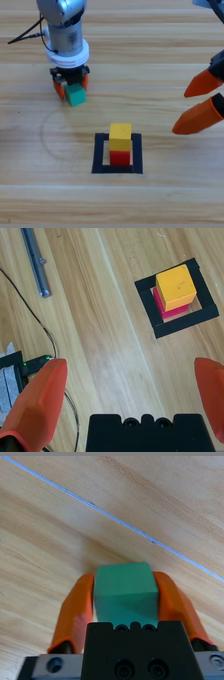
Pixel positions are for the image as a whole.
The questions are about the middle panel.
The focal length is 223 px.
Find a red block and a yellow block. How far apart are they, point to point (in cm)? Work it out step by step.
Red block: pixel (167, 314), depth ~ 33.5 cm
Yellow block: pixel (178, 286), depth ~ 27.3 cm
Gap across the image ~ 2.4 cm
Depth gap = 33.5 - 27.3 = 6.2 cm
Total distance = sqrt(gap across the image**2 + depth gap**2) = sqrt(2.4**2 + 6.2**2) = 6.6 cm
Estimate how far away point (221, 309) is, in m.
0.338
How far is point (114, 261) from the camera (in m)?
0.376
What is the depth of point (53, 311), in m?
0.387
